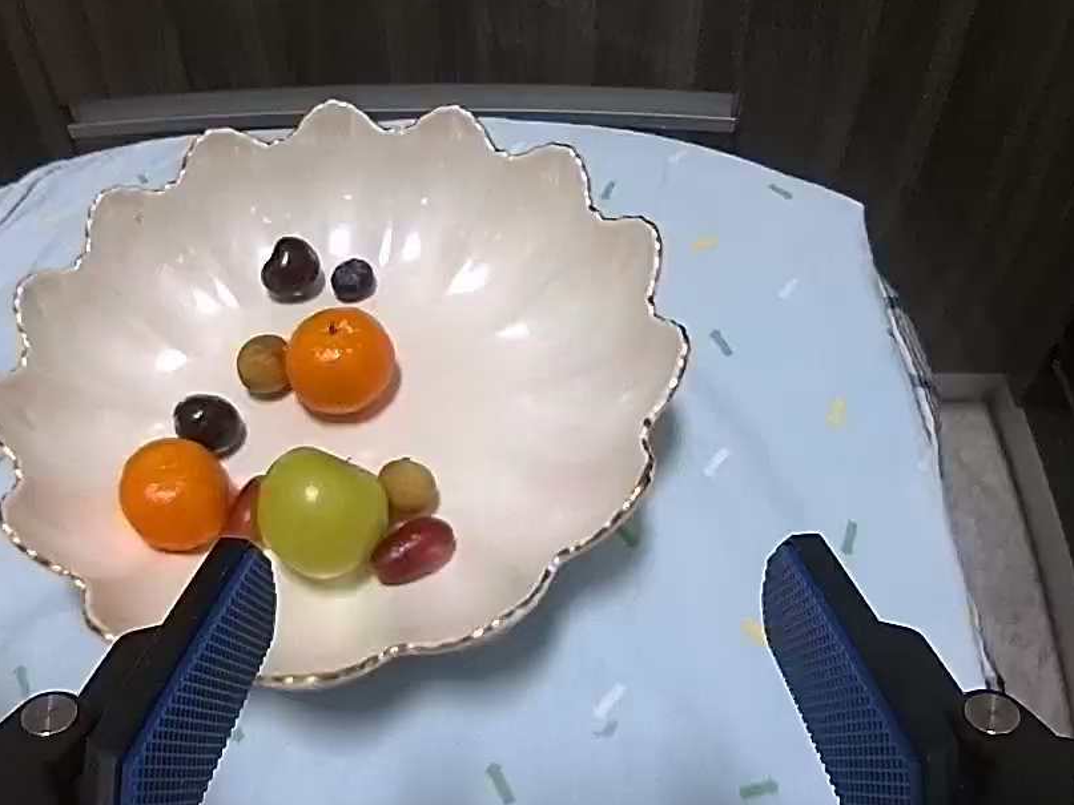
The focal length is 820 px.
Is the green apple narrow enough to fit between the fingers when they open to 80 millimeters?
yes
As the camera sees it, how much left or right, up or down, and forward or back does the dark cherry at pixel 206,418 need to travel to get to the scalloped white bowl at pixel 539,357?
141 millimeters right, 25 millimeters up, 42 millimeters forward
Does the green apple appear to the left or to the right of the scalloped white bowl at pixel 539,357 in the frame?
left
